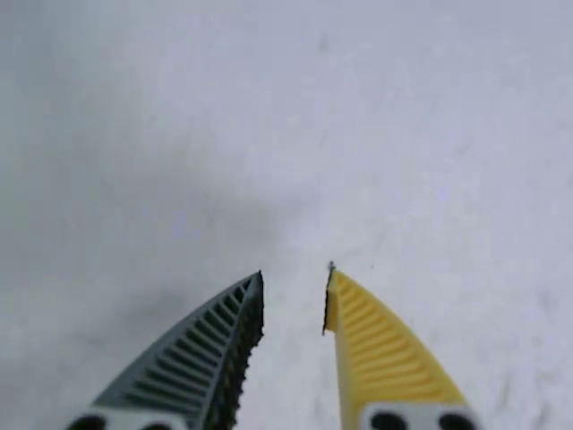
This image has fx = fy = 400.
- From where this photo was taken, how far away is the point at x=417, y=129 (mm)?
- 160 millimeters
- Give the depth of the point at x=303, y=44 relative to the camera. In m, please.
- 0.157 meters
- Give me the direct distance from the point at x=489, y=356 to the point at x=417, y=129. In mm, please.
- 91 millimeters
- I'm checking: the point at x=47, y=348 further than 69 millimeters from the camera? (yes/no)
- yes
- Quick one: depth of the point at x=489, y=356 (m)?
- 0.154 meters
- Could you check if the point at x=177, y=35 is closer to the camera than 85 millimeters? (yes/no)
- no
